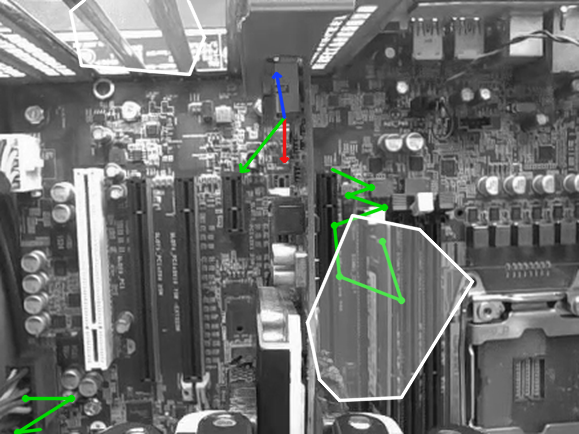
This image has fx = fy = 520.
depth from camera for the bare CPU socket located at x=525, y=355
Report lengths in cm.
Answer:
25 cm
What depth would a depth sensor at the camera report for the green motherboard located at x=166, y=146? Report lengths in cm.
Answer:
23 cm
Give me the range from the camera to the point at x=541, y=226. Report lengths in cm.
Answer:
24 cm
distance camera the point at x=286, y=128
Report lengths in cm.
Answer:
23 cm
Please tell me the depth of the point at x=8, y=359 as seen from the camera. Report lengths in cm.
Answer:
22 cm
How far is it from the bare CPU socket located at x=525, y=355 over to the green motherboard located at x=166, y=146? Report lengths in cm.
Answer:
19 cm
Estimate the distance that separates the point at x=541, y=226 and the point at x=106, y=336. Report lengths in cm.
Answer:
20 cm
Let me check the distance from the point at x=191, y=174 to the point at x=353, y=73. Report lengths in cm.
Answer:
8 cm
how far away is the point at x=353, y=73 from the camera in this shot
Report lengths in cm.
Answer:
24 cm
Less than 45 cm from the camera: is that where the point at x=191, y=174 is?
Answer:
yes
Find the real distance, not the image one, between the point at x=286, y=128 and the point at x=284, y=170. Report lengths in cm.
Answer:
2 cm
